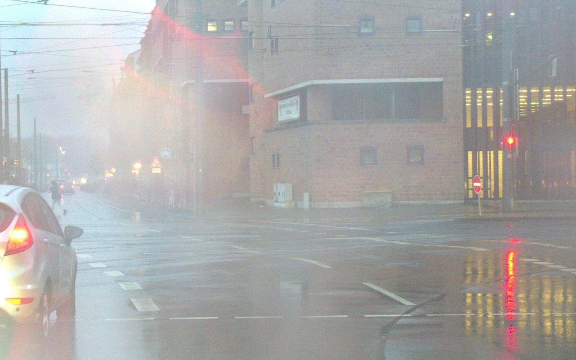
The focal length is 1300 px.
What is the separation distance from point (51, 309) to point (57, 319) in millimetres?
118

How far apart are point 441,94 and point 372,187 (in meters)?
6.35

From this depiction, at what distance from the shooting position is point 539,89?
212 feet

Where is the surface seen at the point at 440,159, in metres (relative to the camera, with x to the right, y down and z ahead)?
(7.80, -1.07, 66.31)

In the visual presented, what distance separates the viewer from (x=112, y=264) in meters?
10.9

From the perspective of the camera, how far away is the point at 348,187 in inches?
2627

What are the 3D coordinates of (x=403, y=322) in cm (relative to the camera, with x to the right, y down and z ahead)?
(123, 152, 1392)

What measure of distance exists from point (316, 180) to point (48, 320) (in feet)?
190

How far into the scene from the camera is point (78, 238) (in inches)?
431

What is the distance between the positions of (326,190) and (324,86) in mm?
5636

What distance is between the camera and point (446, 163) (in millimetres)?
66257

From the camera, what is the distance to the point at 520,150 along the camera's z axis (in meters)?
58.4

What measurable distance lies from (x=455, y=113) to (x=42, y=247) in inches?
2219

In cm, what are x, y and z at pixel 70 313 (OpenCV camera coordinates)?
(-183, 111, 1092)

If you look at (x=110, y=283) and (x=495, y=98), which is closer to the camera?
(x=110, y=283)

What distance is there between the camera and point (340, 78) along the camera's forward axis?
66712 mm

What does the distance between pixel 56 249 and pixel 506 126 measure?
5648 centimetres

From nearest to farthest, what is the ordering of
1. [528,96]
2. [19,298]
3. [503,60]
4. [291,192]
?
1. [19,298]
2. [528,96]
3. [503,60]
4. [291,192]

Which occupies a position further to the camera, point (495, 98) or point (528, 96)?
point (495, 98)

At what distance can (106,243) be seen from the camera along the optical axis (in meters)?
11.0

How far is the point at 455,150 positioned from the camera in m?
66.3

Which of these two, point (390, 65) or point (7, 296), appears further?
point (390, 65)

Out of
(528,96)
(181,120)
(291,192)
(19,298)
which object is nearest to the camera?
(19,298)
